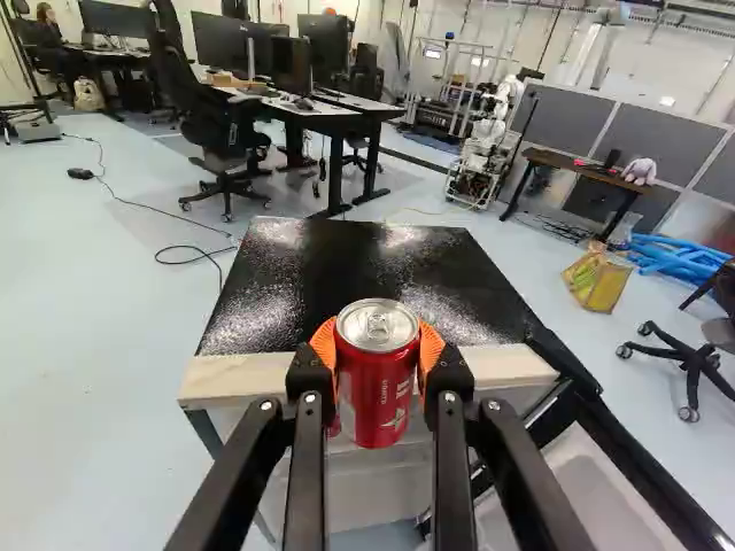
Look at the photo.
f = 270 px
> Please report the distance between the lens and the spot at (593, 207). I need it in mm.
2744 mm.
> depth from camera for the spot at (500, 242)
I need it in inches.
The camera is 95.7 in from the spot at (500, 242).
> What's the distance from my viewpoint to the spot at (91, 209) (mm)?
Estimated at 1867 mm.
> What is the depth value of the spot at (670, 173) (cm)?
Depth: 238.9 cm.
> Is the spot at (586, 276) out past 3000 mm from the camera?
No
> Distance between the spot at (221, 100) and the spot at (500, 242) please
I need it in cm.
It comes to 228.2 cm.
